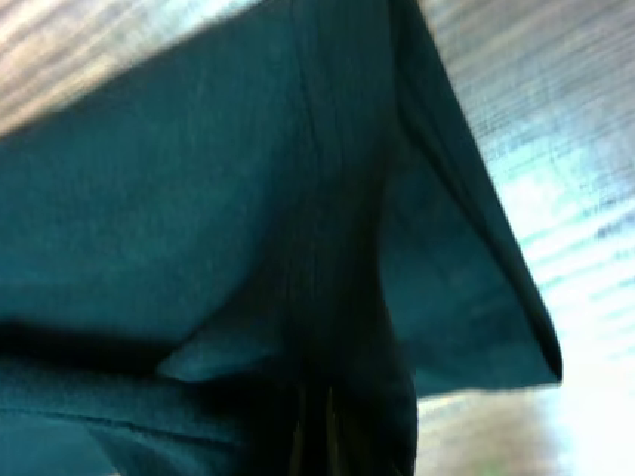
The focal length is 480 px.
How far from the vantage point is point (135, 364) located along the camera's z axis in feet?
0.65

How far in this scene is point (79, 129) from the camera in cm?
15.3

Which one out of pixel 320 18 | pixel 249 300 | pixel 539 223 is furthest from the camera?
pixel 249 300

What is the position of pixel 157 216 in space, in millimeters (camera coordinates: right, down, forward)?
(-54, -7, 162)

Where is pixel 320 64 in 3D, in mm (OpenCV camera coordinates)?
(1, -47, 129)

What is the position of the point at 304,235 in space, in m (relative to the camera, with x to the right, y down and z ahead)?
(-0.004, -0.001, 0.156)

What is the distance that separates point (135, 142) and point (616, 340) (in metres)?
0.18

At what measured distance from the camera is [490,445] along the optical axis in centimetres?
21.6

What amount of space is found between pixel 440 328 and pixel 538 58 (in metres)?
0.09

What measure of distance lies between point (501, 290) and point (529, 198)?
0.03 metres

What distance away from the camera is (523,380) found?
0.584 ft

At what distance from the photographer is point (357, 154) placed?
0.14 meters

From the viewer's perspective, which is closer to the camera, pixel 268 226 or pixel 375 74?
pixel 375 74

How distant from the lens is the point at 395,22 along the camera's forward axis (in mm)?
123

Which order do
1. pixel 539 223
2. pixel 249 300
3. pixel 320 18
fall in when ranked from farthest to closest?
pixel 249 300, pixel 539 223, pixel 320 18

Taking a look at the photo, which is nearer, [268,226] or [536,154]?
[536,154]

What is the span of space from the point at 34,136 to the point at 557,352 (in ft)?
0.65

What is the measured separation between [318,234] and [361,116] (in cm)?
4.0

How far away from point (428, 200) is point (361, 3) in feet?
0.20

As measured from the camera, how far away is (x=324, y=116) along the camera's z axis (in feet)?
0.45

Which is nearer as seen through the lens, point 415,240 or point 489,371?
point 415,240

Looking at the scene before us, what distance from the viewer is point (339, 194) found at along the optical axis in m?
0.15

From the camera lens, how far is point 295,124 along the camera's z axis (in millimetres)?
139
